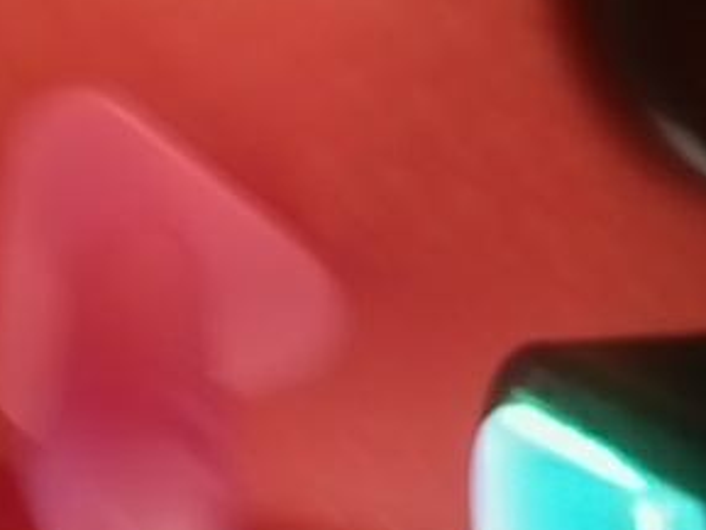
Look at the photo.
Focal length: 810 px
[INFO] the spot at (524, 123) depth (cm): 11.7
[INFO] the spot at (272, 394) depth (cm): 12.3
[INFO] Euclidean the spot at (365, 318)–the spot at (524, 123) (cm): 3.5
[INFO] camera range to the spot at (216, 328) (cm): 10.4
[INFO] range to the spot at (616, 118) (cm): 11.9
